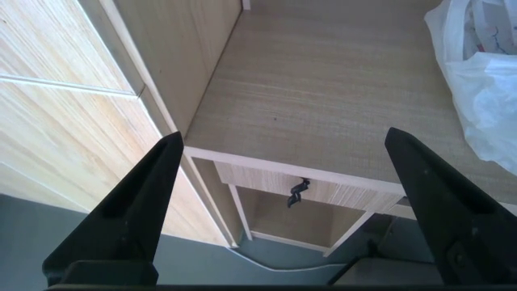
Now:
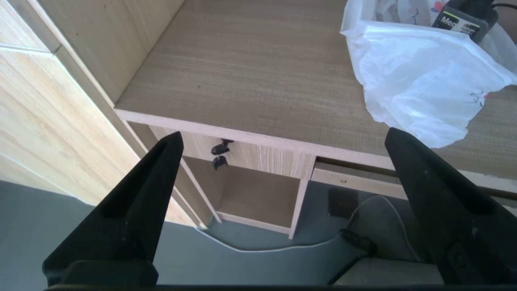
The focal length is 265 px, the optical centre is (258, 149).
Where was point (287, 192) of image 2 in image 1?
[323, 209]
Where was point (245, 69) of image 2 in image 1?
[322, 98]
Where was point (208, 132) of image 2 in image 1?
[289, 172]
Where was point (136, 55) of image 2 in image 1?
[201, 83]
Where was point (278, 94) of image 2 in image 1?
[364, 128]
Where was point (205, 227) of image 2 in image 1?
[236, 246]
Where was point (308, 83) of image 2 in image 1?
[395, 115]
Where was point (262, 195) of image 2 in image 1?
[296, 212]
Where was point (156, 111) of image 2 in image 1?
[233, 150]
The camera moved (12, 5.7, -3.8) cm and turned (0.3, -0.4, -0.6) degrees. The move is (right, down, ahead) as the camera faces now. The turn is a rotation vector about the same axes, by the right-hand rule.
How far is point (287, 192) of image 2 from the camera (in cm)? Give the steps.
Same point in image 1: (323, 209)
Lens distortion: small
With the camera's turn undone = (323, 209) rotated by (-0.3, 0.4, 0.6) degrees = (324, 211)
Disparity in x = 324 - 287 = 37 px
Pixels from centre = 324 - 258 = 66 px
Depth = (focal length * move right - pixels from centre * move ahead) / disparity = (265 * 12 - 66 * (-3.8)) / 37 = (3180 - (-250.8)) / 37 = 3430.8 / 37 = 92.7 cm
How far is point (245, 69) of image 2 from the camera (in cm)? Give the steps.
Same point in image 1: (322, 98)
Lens distortion: small
With the camera's turn undone = (322, 98) rotated by (-0.3, 0.4, 0.6) degrees = (324, 100)
Disparity in x = 324 - 245 = 79 px
Pixels from centre = 324 - 258 = 66 px
Depth = (focal length * move right - pixels from centre * move ahead) / disparity = (265 * 12 - 66 * (-3.8)) / 79 = (3180 - (-250.8)) / 79 = 3430.8 / 79 = 43.4 cm
